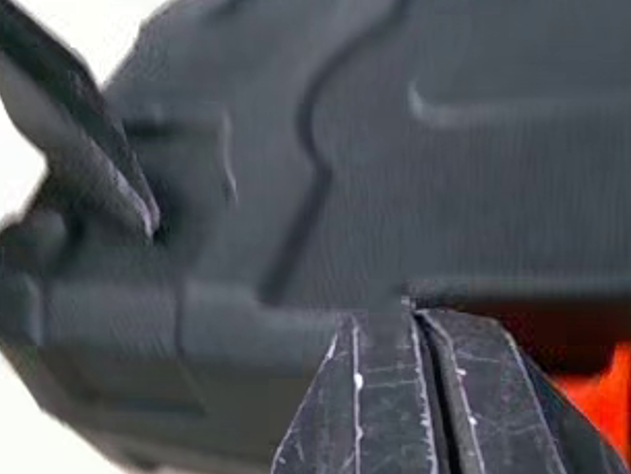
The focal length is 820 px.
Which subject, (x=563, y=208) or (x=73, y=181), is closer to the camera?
(x=563, y=208)

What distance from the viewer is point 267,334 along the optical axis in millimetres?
131

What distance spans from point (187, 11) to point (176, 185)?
0.08 meters

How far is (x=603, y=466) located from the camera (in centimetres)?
6.5

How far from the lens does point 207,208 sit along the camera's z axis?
0.512 feet

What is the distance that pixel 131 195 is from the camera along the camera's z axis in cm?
15.8

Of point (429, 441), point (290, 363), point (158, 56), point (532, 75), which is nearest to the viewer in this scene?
point (429, 441)

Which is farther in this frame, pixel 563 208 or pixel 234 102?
pixel 234 102

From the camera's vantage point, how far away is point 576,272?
4.64 inches

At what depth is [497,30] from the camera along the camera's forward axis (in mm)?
171

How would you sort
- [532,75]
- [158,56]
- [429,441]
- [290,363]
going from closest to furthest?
[429,441] → [290,363] → [532,75] → [158,56]

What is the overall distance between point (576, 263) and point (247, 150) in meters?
0.07

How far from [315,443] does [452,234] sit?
2.74 inches

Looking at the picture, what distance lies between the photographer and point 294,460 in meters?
0.07

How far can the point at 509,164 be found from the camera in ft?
0.46

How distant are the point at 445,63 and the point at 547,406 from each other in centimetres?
10.8

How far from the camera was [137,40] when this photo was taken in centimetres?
22.1

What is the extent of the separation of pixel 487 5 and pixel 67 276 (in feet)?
0.34

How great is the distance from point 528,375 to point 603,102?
84 mm

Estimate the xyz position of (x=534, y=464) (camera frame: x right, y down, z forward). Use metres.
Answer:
(0.017, 0.018, 0.063)

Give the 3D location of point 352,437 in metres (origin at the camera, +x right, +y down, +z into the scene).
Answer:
(0.003, 0.017, 0.067)

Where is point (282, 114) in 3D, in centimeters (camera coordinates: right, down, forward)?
(-0.6, -2.4, 16.7)

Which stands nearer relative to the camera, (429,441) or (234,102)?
(429,441)
